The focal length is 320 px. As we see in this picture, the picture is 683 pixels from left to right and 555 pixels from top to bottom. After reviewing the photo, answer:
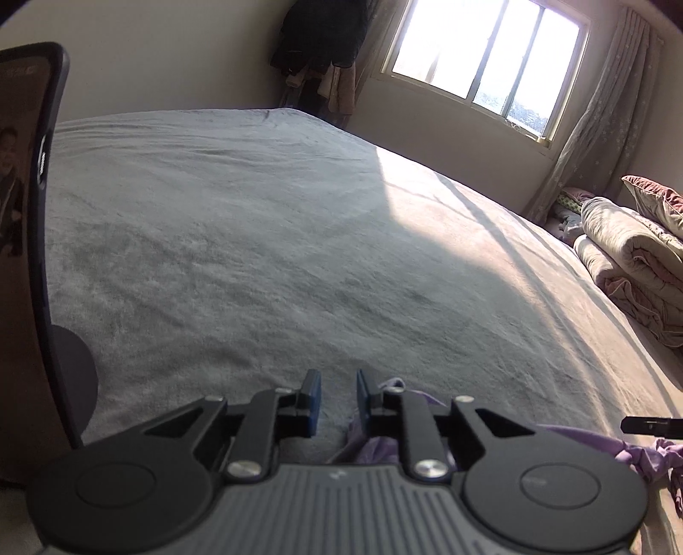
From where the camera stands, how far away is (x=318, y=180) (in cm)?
51.6

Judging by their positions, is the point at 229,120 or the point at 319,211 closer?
the point at 319,211

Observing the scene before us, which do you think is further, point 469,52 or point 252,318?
point 469,52

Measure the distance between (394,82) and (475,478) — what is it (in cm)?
254.4

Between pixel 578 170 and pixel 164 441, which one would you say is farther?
pixel 578 170

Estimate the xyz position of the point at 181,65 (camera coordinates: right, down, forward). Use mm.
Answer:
(-800, -1209, 1162)

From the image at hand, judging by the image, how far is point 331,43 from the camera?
159.6 cm

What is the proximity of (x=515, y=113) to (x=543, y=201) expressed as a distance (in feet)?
2.52

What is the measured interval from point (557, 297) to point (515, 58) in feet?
7.84

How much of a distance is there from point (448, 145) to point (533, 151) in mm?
653

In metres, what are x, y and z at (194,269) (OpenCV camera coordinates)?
(-0.108, -0.024, 0.223)

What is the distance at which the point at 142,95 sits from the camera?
1.07m

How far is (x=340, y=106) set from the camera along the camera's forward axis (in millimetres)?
2007

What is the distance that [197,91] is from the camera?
1.37 metres

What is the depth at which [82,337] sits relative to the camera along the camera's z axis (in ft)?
0.46

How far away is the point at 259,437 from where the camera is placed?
7.2 cm

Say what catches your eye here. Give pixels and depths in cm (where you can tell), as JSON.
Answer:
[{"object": "crumpled purple knit garment", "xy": [598, 444]}, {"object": "grey plush bed", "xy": [278, 239], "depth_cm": 30.1}]

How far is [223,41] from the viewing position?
128.6 centimetres
